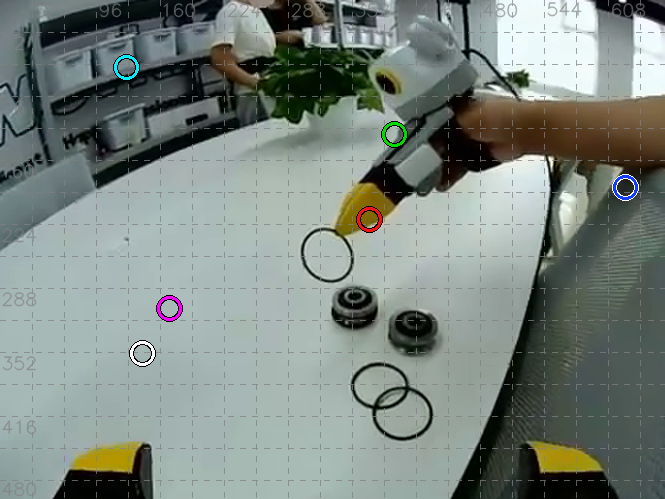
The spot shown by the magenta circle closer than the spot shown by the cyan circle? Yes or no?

Yes

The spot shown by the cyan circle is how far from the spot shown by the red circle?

A string stretched from the spot shown by the red circle to the spot shown by the cyan circle would measure 233.5 cm.

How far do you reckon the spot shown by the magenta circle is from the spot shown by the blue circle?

The real-world distance between the spot shown by the magenta circle and the spot shown by the blue circle is approximately 50.0 cm.

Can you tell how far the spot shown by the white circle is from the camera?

The estimated depth of the spot shown by the white circle from the camera is 28.6 cm.

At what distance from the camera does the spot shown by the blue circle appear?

Relative to the camera, the spot shown by the blue circle sits at a depth of 23.5 cm.

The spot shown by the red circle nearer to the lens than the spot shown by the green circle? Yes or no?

Yes

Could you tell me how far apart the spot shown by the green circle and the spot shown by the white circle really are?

From the spot shown by the green circle to the spot shown by the white circle it is 90.1 cm.

